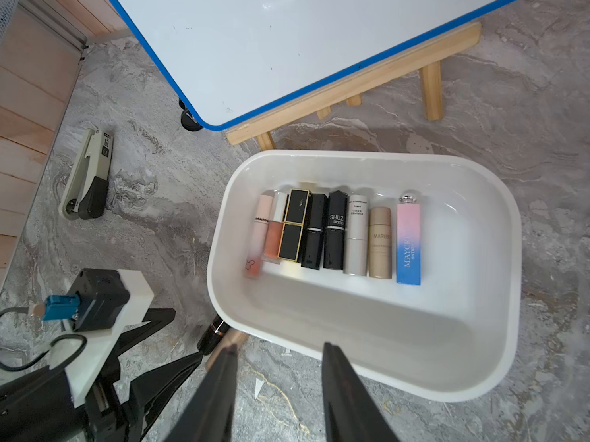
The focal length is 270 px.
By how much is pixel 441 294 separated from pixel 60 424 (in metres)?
0.317

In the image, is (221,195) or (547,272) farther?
(221,195)

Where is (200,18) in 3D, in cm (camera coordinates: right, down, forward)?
(-7.6, -15.2, 20.4)

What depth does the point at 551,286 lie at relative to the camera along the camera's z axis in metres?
0.230

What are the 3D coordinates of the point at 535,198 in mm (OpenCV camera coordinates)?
(211, -19, 245)

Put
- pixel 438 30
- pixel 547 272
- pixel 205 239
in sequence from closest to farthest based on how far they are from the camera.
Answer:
pixel 438 30 < pixel 547 272 < pixel 205 239

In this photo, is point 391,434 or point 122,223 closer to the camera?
point 391,434

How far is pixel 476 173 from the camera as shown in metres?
0.206

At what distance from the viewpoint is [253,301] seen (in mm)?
291

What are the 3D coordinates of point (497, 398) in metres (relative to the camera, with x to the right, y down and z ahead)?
(0.163, 0.134, 0.228)

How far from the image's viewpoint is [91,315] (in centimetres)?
17.9

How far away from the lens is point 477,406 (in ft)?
0.758

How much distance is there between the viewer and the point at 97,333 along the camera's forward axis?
0.191 meters

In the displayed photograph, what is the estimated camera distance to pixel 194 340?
331 millimetres

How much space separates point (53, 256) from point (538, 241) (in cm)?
68.5

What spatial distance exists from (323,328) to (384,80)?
227mm

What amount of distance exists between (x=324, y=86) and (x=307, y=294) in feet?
0.646

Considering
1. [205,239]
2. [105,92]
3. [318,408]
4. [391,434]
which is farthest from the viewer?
[105,92]

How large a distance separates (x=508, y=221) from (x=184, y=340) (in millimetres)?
351

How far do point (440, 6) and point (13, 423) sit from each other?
0.404 meters

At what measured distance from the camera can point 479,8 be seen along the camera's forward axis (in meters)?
0.202

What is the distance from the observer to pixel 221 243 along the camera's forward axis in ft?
0.883
